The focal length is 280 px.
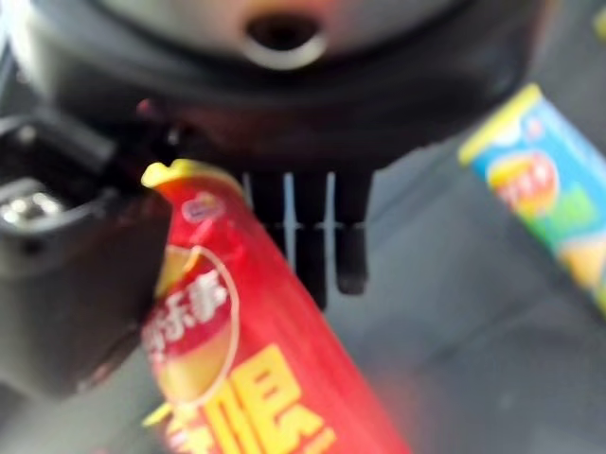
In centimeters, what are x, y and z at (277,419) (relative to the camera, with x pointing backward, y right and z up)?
(-7.3, -0.6, -4.7)

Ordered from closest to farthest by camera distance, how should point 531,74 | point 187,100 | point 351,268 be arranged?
point 187,100, point 351,268, point 531,74

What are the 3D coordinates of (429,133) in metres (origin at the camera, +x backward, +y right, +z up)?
(-0.063, 0.028, 0.023)

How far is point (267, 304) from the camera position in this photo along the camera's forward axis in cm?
8.0

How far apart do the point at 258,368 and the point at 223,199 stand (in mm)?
51

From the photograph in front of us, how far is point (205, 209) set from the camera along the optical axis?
88 millimetres

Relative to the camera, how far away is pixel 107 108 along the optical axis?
0.179 feet

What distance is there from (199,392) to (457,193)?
37.7 centimetres

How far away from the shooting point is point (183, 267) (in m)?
0.082

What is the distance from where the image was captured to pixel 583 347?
0.241 m

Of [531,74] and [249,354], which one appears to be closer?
[249,354]

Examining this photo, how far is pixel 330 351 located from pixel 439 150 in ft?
1.177

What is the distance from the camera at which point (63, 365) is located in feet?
0.213

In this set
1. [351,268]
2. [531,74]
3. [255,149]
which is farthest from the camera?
[531,74]

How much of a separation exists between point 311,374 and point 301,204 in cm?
6.6

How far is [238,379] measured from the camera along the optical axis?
0.242 feet

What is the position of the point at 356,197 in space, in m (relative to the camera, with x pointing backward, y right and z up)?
(-0.113, 0.021, 0.016)

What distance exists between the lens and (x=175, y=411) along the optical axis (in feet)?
0.253

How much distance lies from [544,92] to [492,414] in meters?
0.352

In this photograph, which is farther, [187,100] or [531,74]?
[531,74]

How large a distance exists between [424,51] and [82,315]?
0.086m

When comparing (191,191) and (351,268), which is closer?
(191,191)

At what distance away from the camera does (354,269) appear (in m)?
0.120
